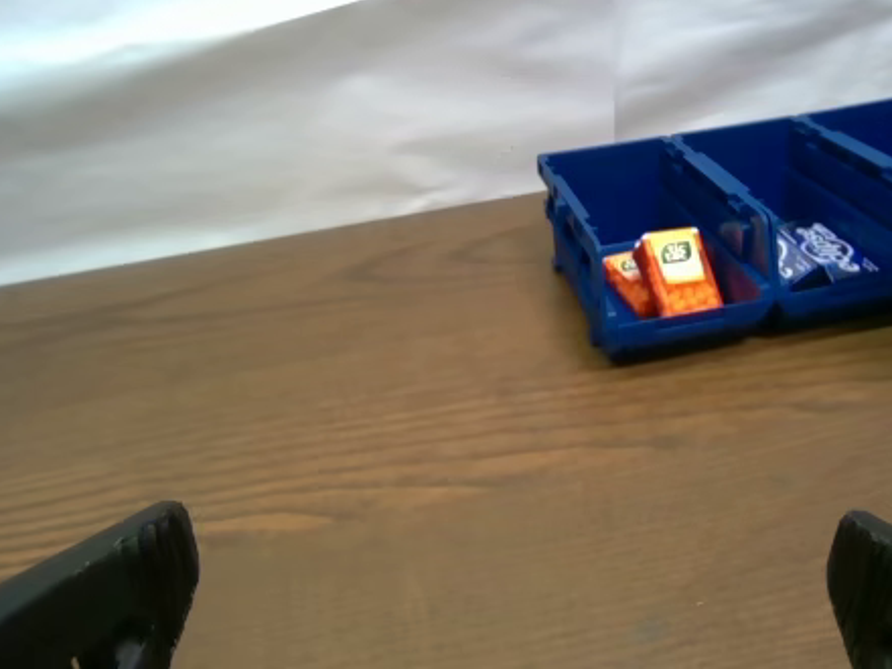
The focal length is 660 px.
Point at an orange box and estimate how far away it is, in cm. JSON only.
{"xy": [672, 260], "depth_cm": 39.5}
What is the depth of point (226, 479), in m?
0.35
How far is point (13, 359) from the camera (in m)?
0.48
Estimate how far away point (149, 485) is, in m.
0.35
